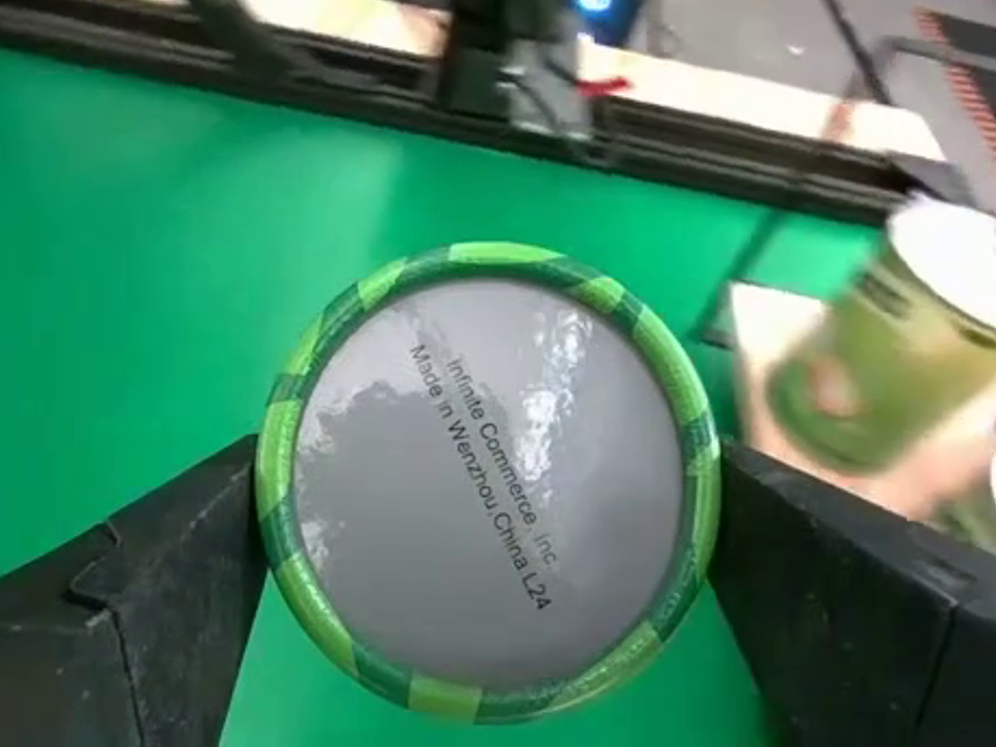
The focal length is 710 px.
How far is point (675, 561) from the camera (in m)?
0.091
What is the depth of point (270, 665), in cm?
26.7
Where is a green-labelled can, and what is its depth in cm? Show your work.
Location: (489, 476)
Endpoints: (257, 483), (719, 483)
Size in pixels = 719 - 257 = 462 px
True size: about 6.1 cm
Depth = focal length * true size / size in pixels = 710 * 6.1 / 462 = 9.4 cm
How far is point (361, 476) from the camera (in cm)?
9.2
